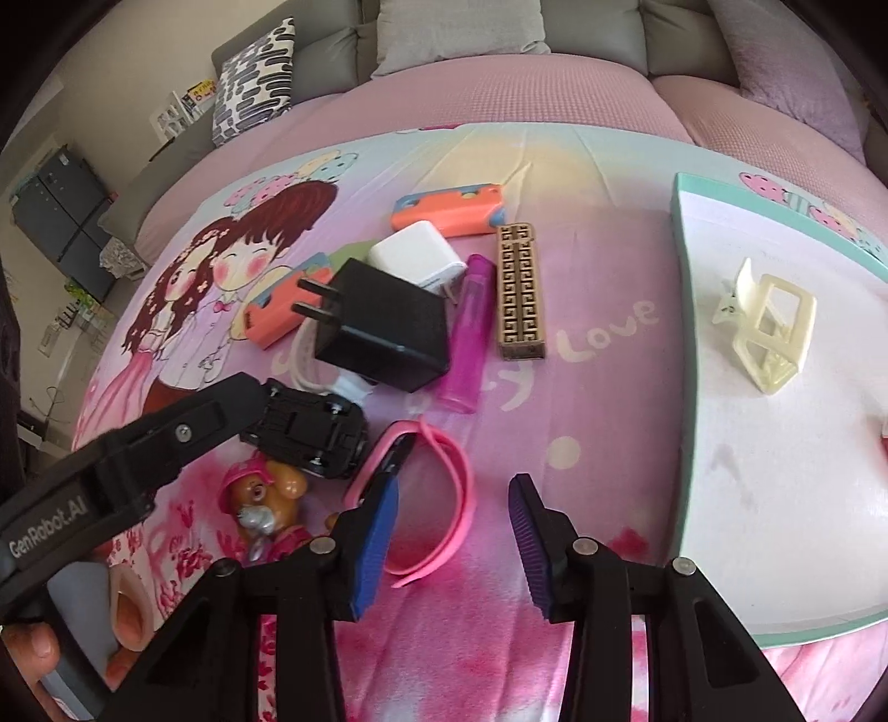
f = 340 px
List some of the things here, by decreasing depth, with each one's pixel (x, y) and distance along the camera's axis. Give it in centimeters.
- toy dog figurine: [478, 209]; 17.8 cm
- white charger: [418, 254]; 16.6 cm
- brown patterned block: [520, 331]; 14.3 cm
- purple marker: [459, 391]; 14.1 cm
- pink wristband: [453, 458]; 13.5 cm
- toy dog figurine: [263, 495]; 12.5 cm
- black power adapter: [376, 325]; 12.3 cm

